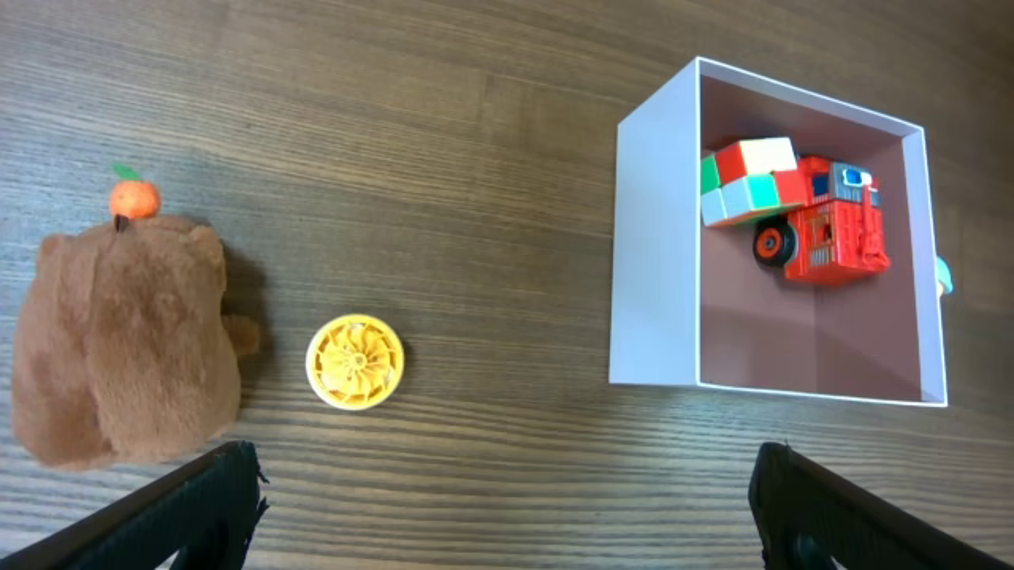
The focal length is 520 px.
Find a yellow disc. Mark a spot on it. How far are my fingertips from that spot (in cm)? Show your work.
Where the fingertips would meet: at (503, 468), depth: about 9.5 cm
Yellow disc: at (354, 353), depth: about 27.2 cm
Ahead = object depth - fingertip depth = 27.2 - 9.5 = 17.7 cm
Right of the fingertips: about -8.1 cm
Down from the fingertips: about 0.2 cm
Distance = sqrt(ahead^2 + right^2 + down^2) = sqrt(17.7^2 + (-8.1)^2 + 0.2^2) = 19.5 cm
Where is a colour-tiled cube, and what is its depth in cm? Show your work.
Pixel: (762, 155)
Opposite edges: (718, 166), (793, 149)
Size in the image = sqrt((793 - 718)^2 + (166 - 149)^2) = 77 px
True size: about 5.1 cm
Distance from the camera = focal length * true size / size in the image = 520 * 5.1 / 77 = 34.4 cm
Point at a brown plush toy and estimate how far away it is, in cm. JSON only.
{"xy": [129, 345], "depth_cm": 19.6}
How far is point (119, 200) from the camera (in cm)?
23.1
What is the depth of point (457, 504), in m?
0.304
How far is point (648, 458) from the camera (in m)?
0.348
